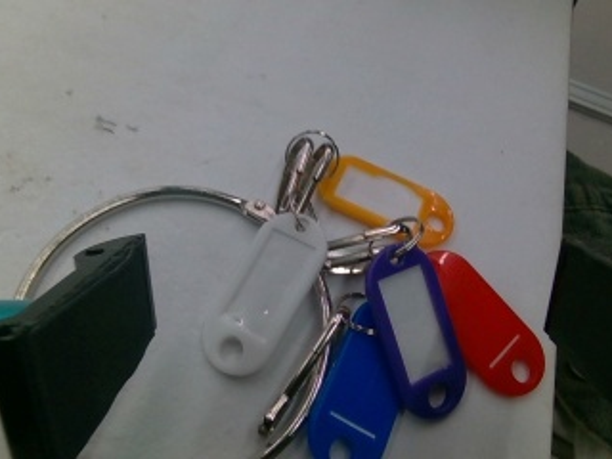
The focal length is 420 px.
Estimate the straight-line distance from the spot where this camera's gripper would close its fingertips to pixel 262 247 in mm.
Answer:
24

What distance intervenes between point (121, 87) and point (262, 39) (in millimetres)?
61

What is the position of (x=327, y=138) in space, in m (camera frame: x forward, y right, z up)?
(0.146, 0.008, 0.032)

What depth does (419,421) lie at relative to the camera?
0.370ft

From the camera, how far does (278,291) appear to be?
0.12 m

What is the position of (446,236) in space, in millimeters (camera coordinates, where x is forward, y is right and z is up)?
(138, 47, -2)

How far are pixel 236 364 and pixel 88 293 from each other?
0.06 meters

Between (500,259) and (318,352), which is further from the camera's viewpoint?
(500,259)

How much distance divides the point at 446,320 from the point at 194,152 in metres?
0.10

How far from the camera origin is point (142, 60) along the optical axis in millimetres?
163

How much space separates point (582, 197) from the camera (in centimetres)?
23.4

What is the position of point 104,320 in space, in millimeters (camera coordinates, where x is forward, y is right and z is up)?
(70, -34, -15)

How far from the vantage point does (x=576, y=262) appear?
8.5 cm

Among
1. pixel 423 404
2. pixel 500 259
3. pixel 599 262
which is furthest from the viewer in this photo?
pixel 500 259

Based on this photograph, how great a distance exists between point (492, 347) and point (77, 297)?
109 millimetres

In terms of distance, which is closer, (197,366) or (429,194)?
(197,366)

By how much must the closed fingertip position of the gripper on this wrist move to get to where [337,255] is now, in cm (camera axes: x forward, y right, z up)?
(1.6, 0.0, -0.1)

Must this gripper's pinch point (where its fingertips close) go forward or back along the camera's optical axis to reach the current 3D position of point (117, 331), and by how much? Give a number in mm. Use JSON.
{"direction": "back", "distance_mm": 39}

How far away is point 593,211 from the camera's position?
0.23 meters

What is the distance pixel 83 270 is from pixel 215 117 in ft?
0.31

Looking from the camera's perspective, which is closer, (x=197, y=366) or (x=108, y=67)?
(x=197, y=366)

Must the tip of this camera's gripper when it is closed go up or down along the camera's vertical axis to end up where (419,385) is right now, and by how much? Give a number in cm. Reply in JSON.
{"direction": "down", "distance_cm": 3.4}

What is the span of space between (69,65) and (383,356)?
0.15 m

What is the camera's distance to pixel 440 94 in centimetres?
17.0

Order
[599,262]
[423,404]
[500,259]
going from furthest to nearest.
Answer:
[500,259] → [423,404] → [599,262]

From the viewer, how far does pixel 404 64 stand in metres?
0.18

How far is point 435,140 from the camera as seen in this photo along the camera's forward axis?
15.9cm
